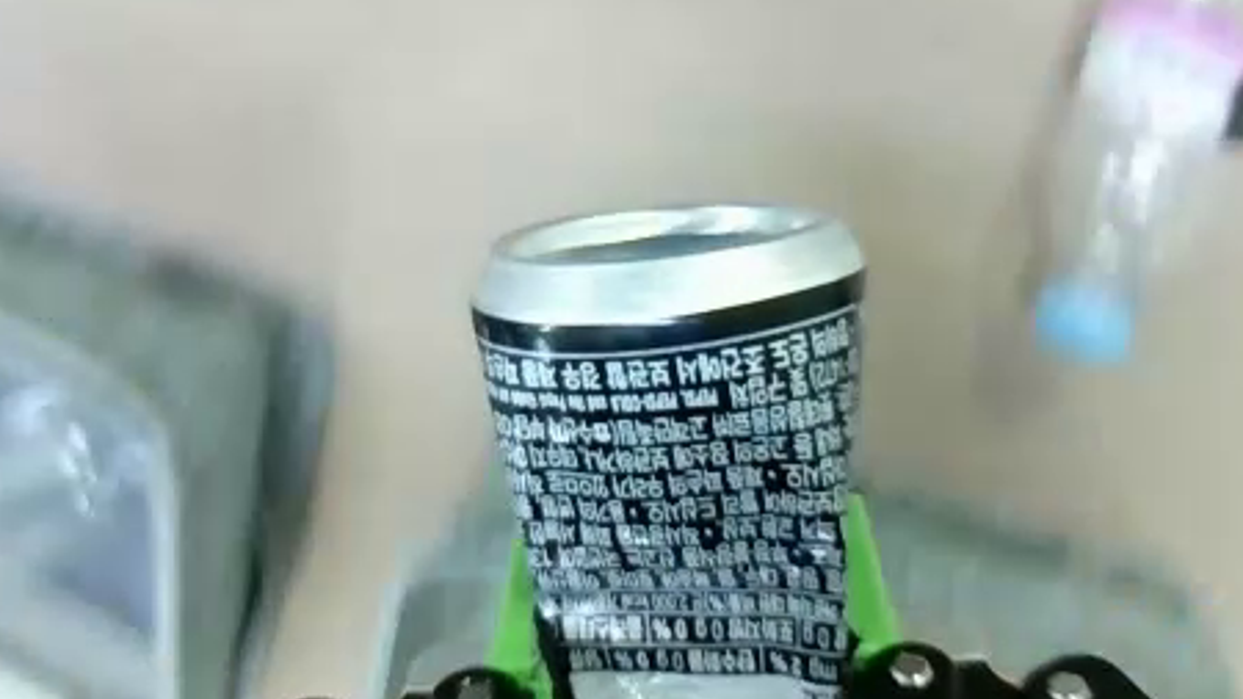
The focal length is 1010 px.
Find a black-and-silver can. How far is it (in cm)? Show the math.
Position in the image: (669, 352)
Edge pixels: (527, 556), (842, 547)
Apparent size = sqrt((842 - 527)^2 + (556 - 547)^2) = 315 px
Physical size ≈ 3.9 cm
Distance = focal length * physical size / apparent size = 1010 * 3.9 / 315 = 12.5 cm
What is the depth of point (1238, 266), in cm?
31.6
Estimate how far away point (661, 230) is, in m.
0.120
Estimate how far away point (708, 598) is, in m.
0.122
